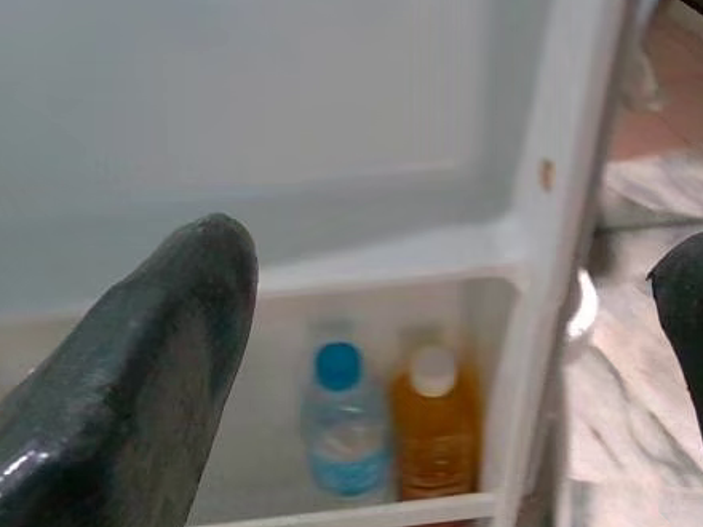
A straight line from the orange drink bottle seen at [433, 435] to point [451, 122] would be 24.0 cm long.
The estimated depth of the orange drink bottle seen at [433, 435] from the camera is 44.9 cm.
The distance of point [686, 519] from point [392, 194] is about 72.9 cm.
